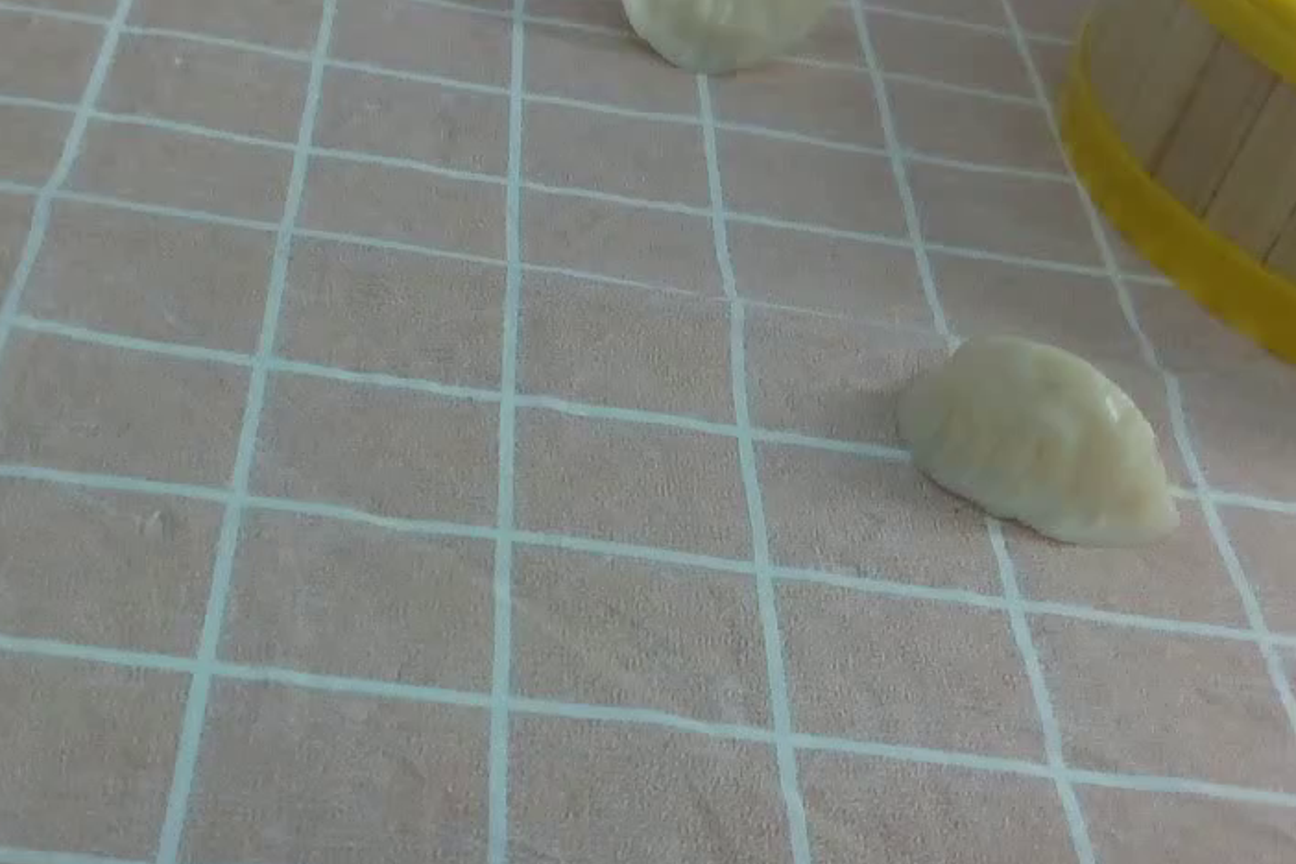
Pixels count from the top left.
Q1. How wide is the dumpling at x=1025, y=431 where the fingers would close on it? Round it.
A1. A grasp on the dumpling at x=1025, y=431 requires a jaw opening of about 0.03 meters.

